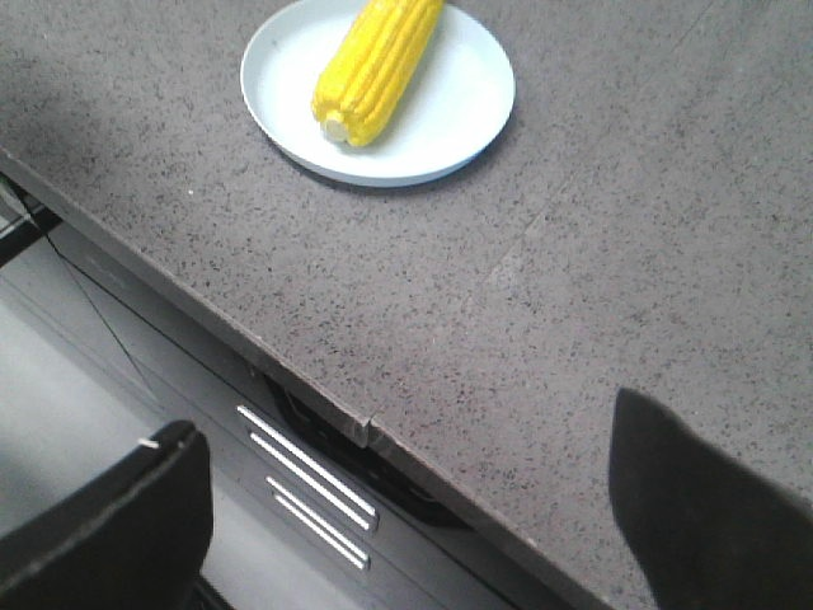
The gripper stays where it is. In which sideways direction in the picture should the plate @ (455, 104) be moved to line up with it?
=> Left
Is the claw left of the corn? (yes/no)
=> No
